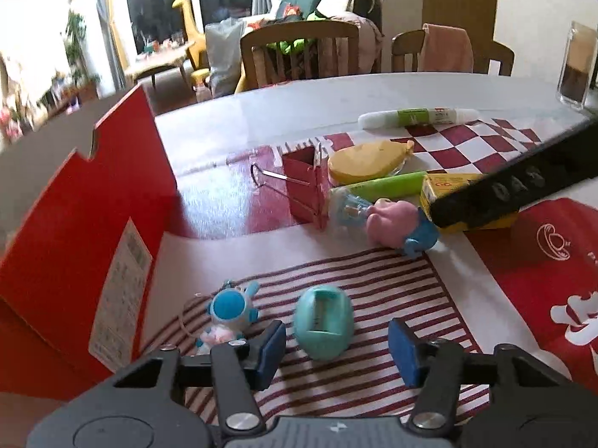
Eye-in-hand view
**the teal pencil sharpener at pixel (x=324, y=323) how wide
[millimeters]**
About 29 millimeters, judging by the image.

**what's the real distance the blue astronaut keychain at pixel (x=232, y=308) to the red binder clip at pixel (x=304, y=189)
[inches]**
Straight line: 3.6 inches.

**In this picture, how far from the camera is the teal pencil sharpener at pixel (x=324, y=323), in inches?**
Somewhere near 5.8 inches.

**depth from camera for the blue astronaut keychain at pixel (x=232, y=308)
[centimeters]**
Roughly 15.9 centimeters.

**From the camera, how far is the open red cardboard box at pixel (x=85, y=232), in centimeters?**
12.2 centimeters, roughly.

